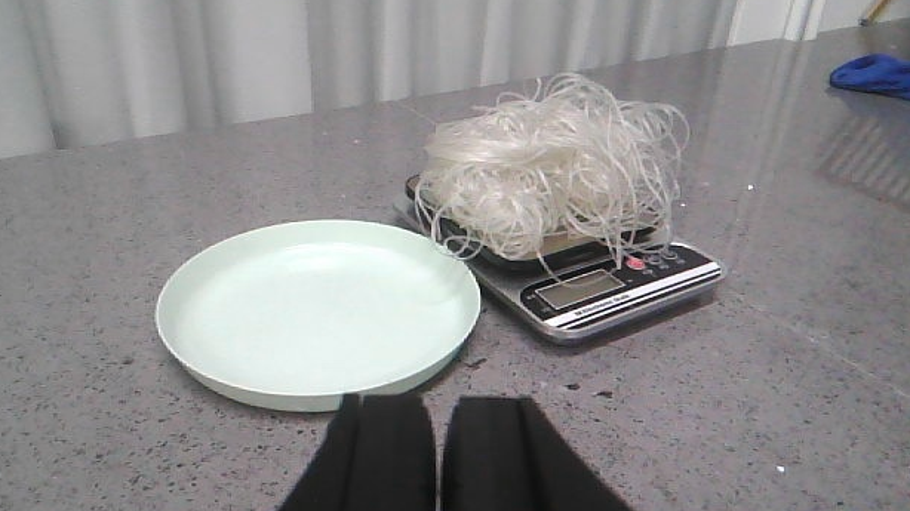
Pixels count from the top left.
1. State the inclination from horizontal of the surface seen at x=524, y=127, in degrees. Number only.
17
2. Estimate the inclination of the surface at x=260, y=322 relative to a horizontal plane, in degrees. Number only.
0
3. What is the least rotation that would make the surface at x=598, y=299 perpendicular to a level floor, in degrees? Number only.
88
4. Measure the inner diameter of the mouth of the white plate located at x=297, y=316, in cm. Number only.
17.9
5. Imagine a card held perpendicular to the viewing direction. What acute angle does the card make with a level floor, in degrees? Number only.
61
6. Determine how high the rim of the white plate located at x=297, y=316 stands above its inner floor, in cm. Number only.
1.8
